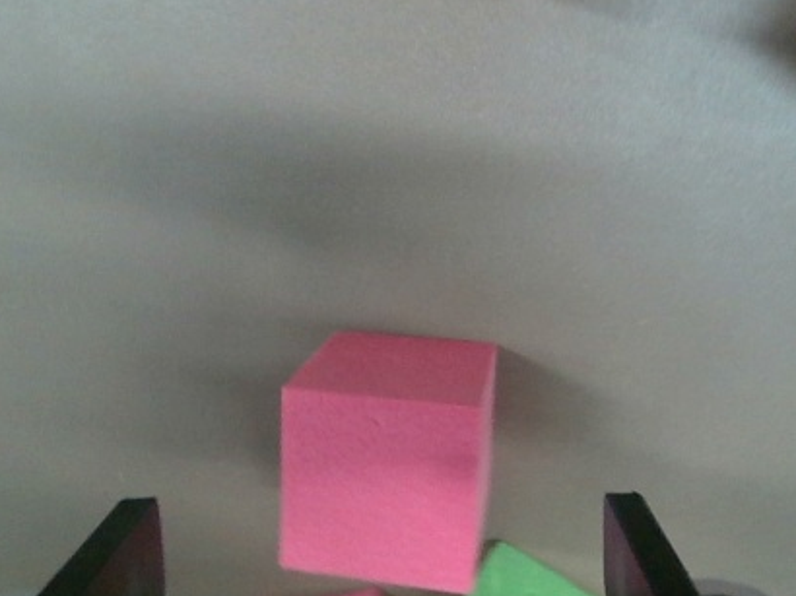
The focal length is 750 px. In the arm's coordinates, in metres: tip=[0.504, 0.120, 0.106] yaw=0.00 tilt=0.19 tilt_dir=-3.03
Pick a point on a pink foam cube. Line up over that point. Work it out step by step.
Pink foam cube: pixel (387, 414)
Spot straight below the gripper: (423, 426)
Gap right in the image ≈ -0.010 m
Gap up in the image ≈ 0.003 m
Image right, in the arm's axes = (cos(yaw), sin(yaw)) = (cos(0.00), sin(0.00)) = (1.000, 0.000)
Image up, in the arm's axes = (-sin(yaw), cos(yaw)) = (0.000, 1.000)
Move = gap right × image right + gap up × image up = -0.010 × (1.000, 0.000) + 0.003 × (0.000, 1.000) = (-0.010, 0.003) m
Goal = tip + move = (0.504, 0.120) + (-0.010, 0.003) = (0.494, 0.123) m
Length of the move = √((-0.010)² + 0.003²) = 0.010 m
Lined up before moving (within 0.02 m)? 0.010 < 0.02, so yes
